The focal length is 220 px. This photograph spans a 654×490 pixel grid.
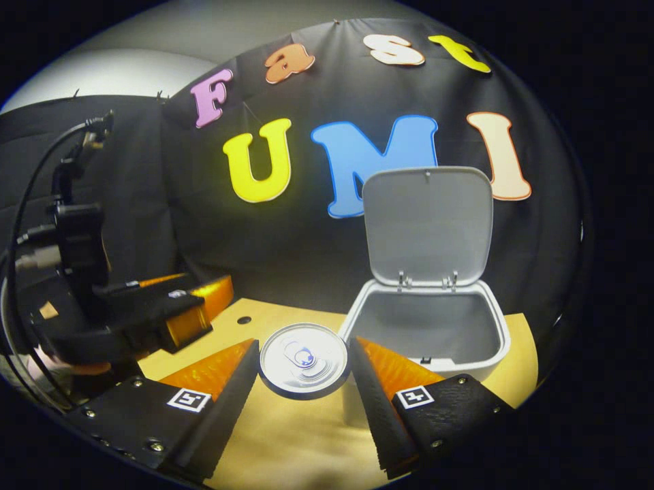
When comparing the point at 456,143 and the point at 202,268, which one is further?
the point at 202,268

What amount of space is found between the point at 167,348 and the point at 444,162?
60.8cm

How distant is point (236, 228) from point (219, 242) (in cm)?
11.0

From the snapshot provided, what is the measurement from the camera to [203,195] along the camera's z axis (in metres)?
0.697

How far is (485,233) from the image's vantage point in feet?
0.792

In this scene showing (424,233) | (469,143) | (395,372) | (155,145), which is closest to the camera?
(395,372)

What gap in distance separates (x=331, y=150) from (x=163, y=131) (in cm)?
88.2

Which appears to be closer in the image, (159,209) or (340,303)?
(340,303)

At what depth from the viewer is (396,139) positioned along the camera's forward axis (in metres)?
0.461

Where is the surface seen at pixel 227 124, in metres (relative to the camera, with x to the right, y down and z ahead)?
(-0.329, -0.480, 0.587)

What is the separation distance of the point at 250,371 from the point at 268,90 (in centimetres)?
77.7

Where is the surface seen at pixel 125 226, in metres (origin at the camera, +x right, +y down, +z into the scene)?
(-0.971, -0.111, 0.713)

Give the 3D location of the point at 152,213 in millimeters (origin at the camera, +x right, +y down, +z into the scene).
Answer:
(-857, -188, 816)

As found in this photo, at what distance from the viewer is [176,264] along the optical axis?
2.952ft

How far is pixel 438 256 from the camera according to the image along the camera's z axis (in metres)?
0.281

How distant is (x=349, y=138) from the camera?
1.620 feet

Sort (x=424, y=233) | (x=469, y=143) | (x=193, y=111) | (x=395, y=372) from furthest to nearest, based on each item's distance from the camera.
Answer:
(x=193, y=111) > (x=469, y=143) > (x=424, y=233) > (x=395, y=372)

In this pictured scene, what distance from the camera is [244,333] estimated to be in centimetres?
55.7

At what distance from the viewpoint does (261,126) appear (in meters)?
0.554

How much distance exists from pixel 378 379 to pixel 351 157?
1.738 ft

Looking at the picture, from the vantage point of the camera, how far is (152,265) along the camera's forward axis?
84.3 cm

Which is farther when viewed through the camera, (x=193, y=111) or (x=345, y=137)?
(x=193, y=111)

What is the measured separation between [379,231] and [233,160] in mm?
565
